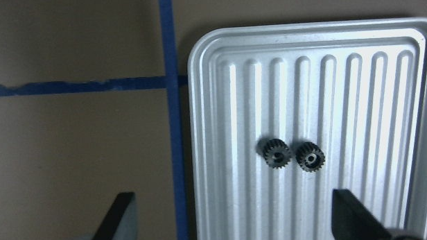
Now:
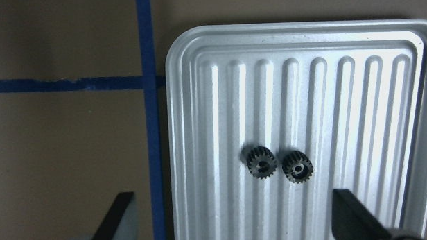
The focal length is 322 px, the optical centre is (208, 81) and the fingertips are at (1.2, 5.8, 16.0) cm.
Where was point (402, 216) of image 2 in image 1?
[408, 202]
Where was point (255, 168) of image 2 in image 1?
[271, 158]
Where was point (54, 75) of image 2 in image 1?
[83, 77]
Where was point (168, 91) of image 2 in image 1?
[190, 89]
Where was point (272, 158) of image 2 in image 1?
[287, 149]
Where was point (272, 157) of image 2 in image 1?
[286, 148]
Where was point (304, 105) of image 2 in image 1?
[316, 99]
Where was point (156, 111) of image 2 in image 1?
[178, 108]
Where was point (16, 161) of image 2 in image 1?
[49, 159]
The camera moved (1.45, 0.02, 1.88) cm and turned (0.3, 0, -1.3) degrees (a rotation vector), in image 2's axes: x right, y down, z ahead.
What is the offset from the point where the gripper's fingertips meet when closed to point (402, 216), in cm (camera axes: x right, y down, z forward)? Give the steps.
Same point in image 1: (408, 202)
Lens distortion: small
Corrected for the turn = (408, 202) rotated by (-0.3, 0, 1.3) degrees = (406, 208)
Parallax in y = 208 - 216 = -8 px, too small to triangulate
Depth ≈ 27.4 cm
Right of the camera = (x - centre x) * depth / focal length = (402 - 208) * 27.4 / 322 = 16.5 cm
Down from the camera = (y - centre y) * depth / focal length = (216 - 81) * 27.4 / 322 = 11.5 cm
From the fingertips = (right, down, depth) - fingertips = (16.5, 11.5, 27.4) - (1.2, 5.8, 16.0) = (15.3, 5.7, 11.4) cm
Is that point where the fingertips would close? no
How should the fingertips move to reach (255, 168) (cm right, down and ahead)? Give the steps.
Same point in image 1: (271, 158)
Lens distortion: small
Corrected for the turn = (271, 158) rotated by (-0.3, 0, 1.3) degrees = (269, 161)
Parallax in x = 269 - 255 = 14 px
Pixels from centre = 269 - 208 = 61 px
Depth = (focal length * move right - pixels from centre * move ahead) / parallax = (322 * 1.45 - 61 * 1.88) / 14 = (466.9 - 114.68) / 14 = 352.22 / 14 = 25.2 cm
Right of the camera = (x - centre x) * depth / focal length = (255 - 208) * 25.2 / 322 = 3.7 cm
Down from the camera = (y - centre y) * depth / focal length = (168 - 81) * 25.2 / 322 = 6.8 cm
From the fingertips = (right, down, depth) - fingertips = (3.7, 6.8, 25.2) - (1.2, 5.8, 16.0) = (2.5, 1.0, 9.2) cm
Is that point where the fingertips would close? no
